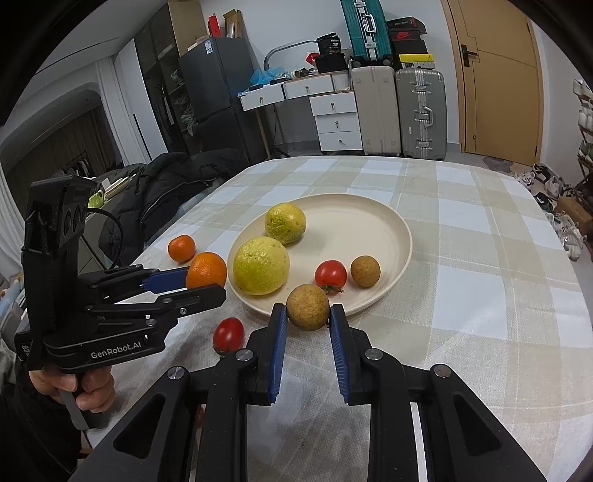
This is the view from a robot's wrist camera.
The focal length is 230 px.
How far away from the viewer does the spot at 159,322 sit?
1: 21.0 cm 2: 11.8 cm
Answer: 2
How far away from the viewer does the spot at 400,250 sit?
1: 5.1 cm 2: 22.7 cm 3: 2.4 cm 4: 10.8 cm
Answer: 2
How far away from the viewer does the longan at 308,307 sit?
1: 21.0 cm 2: 35.2 cm 3: 59.1 cm 4: 12.5 cm
Answer: 4
How far away from the viewer does the spot at 298,139 sit?
1: 152.3 cm 2: 261.2 cm
Answer: 2
How far away from the viewer does the spot at 476,231 sit?
1: 17.0 cm 2: 24.3 cm
Answer: 2
How far away from the viewer does the spot at 293,150 sit?
1: 572.9 cm 2: 393.1 cm 3: 269.7 cm
Answer: 3
Please report the distance between the lens and the spot at 360,352.
1: 19.4 cm 2: 12.4 cm 3: 7.9 cm
Answer: 3
Camera-to-spot at 118,310 range?
1: 3.3 cm 2: 10.3 cm 3: 5.8 cm
Answer: 2
